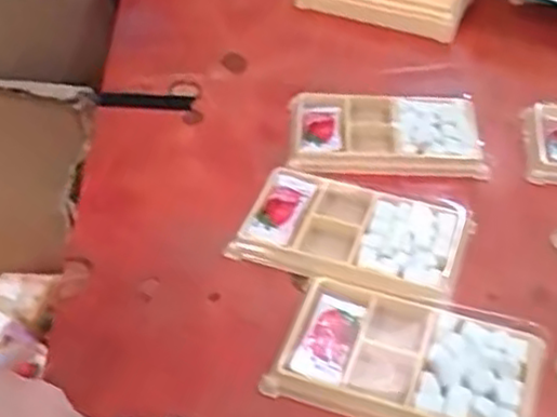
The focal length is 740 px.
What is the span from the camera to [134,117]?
21.73 inches

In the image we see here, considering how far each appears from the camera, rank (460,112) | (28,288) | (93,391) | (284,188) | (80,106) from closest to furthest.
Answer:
(93,391) < (284,188) < (460,112) < (80,106) < (28,288)

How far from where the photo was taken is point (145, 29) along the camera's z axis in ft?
2.050

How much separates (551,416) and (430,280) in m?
0.099

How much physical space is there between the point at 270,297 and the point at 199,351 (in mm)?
54

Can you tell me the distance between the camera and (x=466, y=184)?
0.501 meters

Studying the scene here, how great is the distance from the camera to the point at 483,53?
0.661 meters

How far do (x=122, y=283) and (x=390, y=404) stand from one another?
6.73 inches

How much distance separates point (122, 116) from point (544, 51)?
0.357 meters

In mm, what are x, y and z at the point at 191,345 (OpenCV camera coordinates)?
(-46, 73, 400)

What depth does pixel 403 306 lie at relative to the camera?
40.8 centimetres

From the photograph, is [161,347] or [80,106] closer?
[161,347]

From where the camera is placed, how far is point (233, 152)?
20.34 inches

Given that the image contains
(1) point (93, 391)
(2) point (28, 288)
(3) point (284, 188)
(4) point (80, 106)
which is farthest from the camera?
(2) point (28, 288)

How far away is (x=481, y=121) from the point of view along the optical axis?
554mm

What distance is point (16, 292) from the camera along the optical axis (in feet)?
2.678

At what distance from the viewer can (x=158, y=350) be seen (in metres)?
0.393

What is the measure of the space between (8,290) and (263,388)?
518mm

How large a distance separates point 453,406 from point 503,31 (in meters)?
0.405

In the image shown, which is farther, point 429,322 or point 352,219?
point 352,219

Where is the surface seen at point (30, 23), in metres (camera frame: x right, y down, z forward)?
(-0.459, -0.345, 1.440)

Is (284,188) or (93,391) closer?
(93,391)

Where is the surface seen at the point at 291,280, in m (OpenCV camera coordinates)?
(0.008, 0.042, 0.434)
